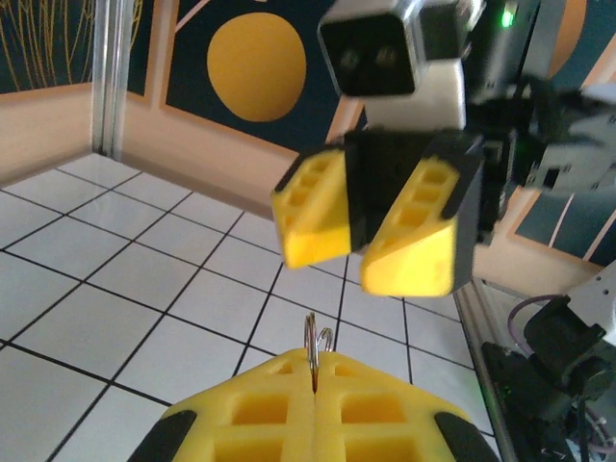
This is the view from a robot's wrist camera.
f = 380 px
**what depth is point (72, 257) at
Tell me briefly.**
It's about 45.5 centimetres away.

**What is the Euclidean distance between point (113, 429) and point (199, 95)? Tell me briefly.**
My estimate is 56.7 centimetres.

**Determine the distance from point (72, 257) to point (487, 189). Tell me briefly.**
The distance is about 46.1 centimetres.

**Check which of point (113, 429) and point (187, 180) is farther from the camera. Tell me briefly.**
I'd go with point (187, 180).

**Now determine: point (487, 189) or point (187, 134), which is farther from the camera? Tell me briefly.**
Point (187, 134) is deeper.

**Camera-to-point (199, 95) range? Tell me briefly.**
Its depth is about 69.5 centimetres.

